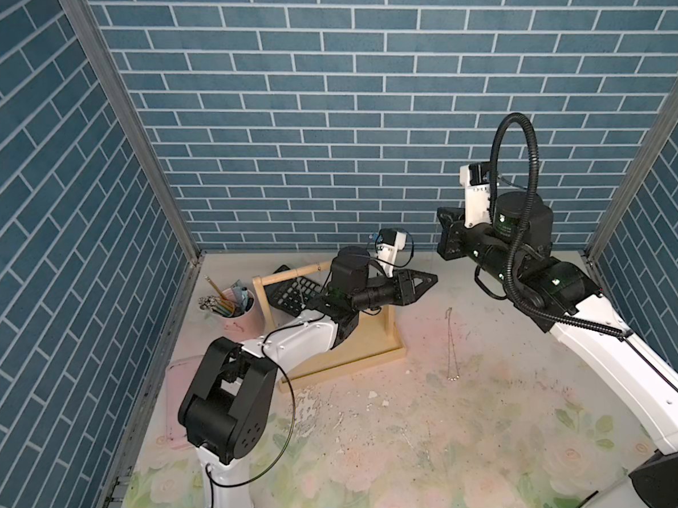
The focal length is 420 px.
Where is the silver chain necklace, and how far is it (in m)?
(453, 366), 0.999 m
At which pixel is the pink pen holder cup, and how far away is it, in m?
(238, 312), 0.944 m
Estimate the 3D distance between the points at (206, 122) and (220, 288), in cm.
38.1
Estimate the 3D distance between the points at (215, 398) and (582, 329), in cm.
45.2
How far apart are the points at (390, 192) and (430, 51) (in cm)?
35.6
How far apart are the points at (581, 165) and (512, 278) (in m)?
0.681
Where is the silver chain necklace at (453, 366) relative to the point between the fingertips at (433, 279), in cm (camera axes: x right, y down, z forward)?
6.6, 20.3, 15.1
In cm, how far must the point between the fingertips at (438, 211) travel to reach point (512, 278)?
23.3
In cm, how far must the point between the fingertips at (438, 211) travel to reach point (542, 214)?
23.4
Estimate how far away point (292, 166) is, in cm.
104.7
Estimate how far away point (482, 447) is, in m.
0.881
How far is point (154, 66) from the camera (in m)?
0.864
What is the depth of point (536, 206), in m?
0.516
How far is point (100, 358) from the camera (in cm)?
85.9
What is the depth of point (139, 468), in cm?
85.2
